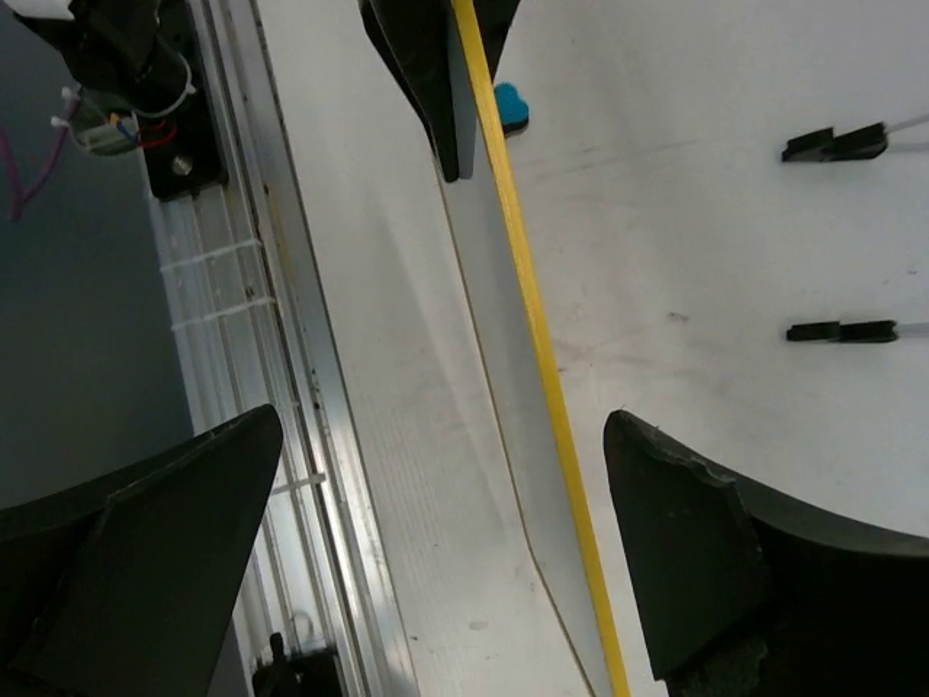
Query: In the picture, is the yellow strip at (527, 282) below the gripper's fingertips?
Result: no
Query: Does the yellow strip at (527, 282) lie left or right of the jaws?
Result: right
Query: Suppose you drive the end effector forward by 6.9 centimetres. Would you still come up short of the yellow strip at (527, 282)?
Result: no
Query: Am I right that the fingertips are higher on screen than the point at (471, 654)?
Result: yes
